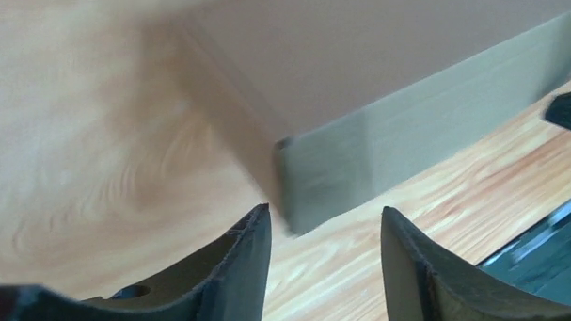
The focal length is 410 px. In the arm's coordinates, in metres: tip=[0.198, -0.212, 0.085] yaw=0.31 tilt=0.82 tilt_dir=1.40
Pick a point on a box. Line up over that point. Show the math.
Box: at (364, 66)
Where the gripper would land: (323, 213)
Offset right in the picture ≈ 0.021 m
Offset up in the picture ≈ 0.054 m
Picture right, in the arm's axes = (cos(yaw), sin(yaw)) = (cos(0.31), sin(0.31)) = (0.952, 0.305)
Picture up, in the arm's axes = (-sin(yaw), cos(yaw)) = (-0.305, 0.952)
Move = offset right · picture right + offset up · picture up = 0.021 · (0.952, 0.305) + 0.054 · (-0.305, 0.952) = (0.004, 0.058) m
New position = tip + move = (0.198, -0.212) + (0.004, 0.058) = (0.202, -0.154) m
Distance to move = √(0.004² + 0.058²) = 0.058 m
Lined up before the move (within 0.02 m)? 0.058 ≥ 0.02, so no
